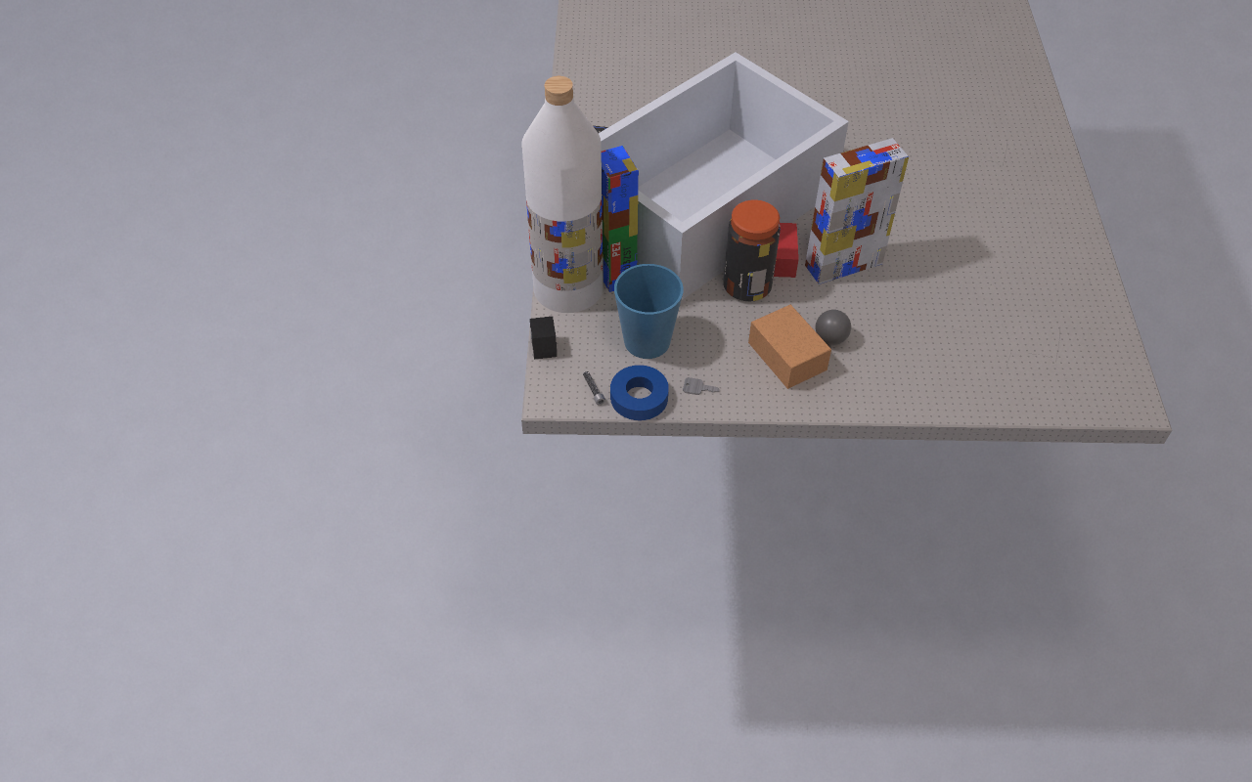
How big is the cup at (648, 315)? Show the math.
Real size ≈ 11.1 cm
Endpoints: (648, 264), (648, 358)
Size in the image = 358 - 264 = 94 px
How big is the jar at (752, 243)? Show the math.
Real size ≈ 12.7 cm
Endpoints: (744, 300), (758, 201)
Size in the image = sqrt((758 - 744)^2 + (300 - 201)^2) = 100 px
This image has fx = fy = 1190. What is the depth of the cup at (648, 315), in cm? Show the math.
Distance from the camera = focal length * real size / size in the image = 1190 * 11.1 / 94 = 140.5 cm
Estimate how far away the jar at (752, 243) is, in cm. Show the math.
Distance from the camera = focal length * real size / size in the image = 1190 * 12.7 / 100 = 151.1 cm
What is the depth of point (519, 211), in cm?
266.7
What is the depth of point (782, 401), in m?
1.394
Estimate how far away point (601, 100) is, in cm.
174.0
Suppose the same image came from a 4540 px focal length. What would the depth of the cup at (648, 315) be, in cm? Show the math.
Distance from the camera = focal length * real size / size in the image = 4540 * 11.1 / 94 = 536.1 cm
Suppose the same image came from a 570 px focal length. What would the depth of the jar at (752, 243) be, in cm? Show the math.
Distance from the camera = focal length * real size / size in the image = 570 * 12.7 / 100 = 72.4 cm
